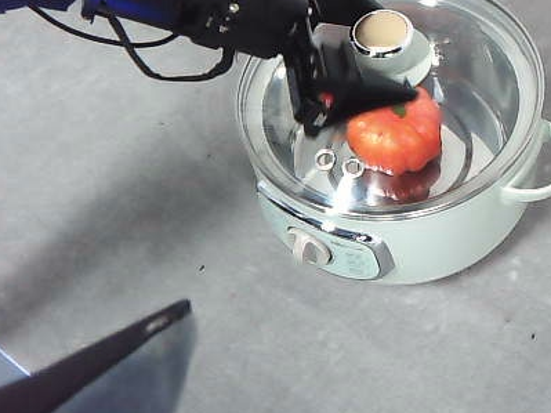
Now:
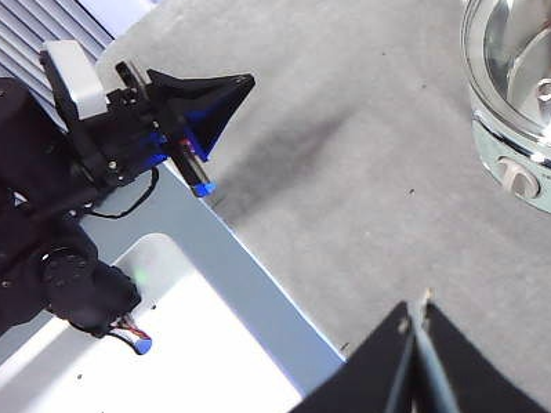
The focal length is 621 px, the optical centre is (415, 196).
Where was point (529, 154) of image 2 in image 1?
[317, 223]
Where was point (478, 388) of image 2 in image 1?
on the gripper
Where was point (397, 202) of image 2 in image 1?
[186, 281]
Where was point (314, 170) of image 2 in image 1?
[86, 256]
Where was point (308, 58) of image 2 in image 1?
[74, 132]
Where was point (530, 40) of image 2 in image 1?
hidden
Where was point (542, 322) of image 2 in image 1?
[347, 388]
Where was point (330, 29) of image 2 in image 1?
[98, 99]
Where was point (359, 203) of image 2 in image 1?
[143, 287]
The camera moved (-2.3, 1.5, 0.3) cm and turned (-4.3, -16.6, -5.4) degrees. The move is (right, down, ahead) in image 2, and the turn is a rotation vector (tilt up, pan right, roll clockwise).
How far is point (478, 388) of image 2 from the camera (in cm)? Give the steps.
Match in image 1: it moves with the camera, so can't triangulate
Depth ≈ 9.2 cm
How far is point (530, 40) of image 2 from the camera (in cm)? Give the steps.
Match in image 1: hidden, so can't triangulate
Depth ≈ 55.3 cm
